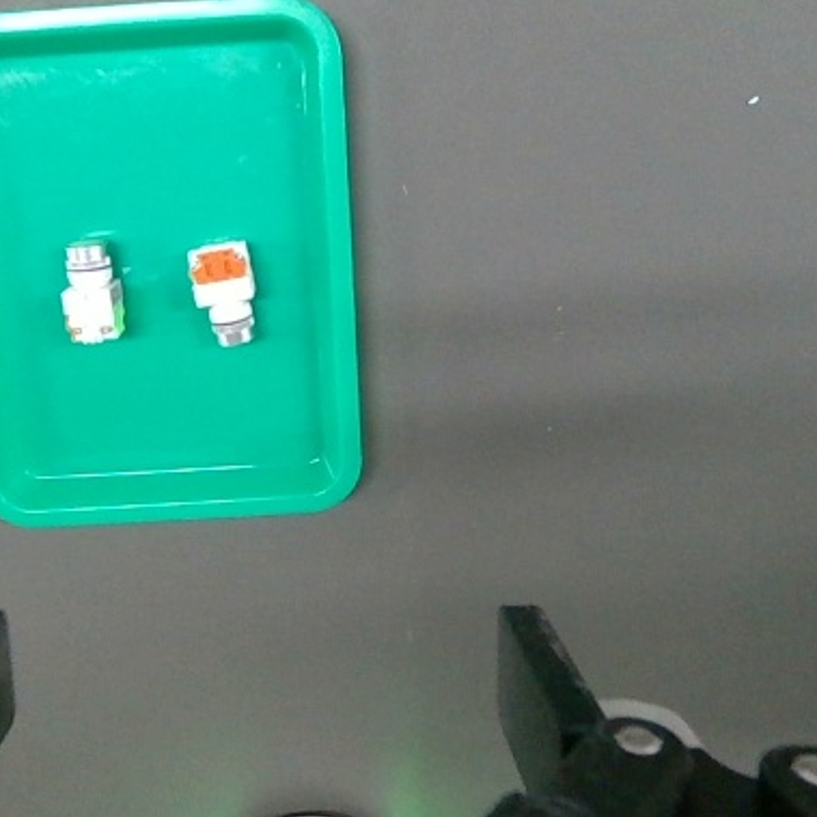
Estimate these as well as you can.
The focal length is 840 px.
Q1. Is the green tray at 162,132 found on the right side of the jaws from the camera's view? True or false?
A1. False.

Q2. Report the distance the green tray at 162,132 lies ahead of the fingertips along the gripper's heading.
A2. 14.9 inches.

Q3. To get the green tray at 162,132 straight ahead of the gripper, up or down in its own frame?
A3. Up.

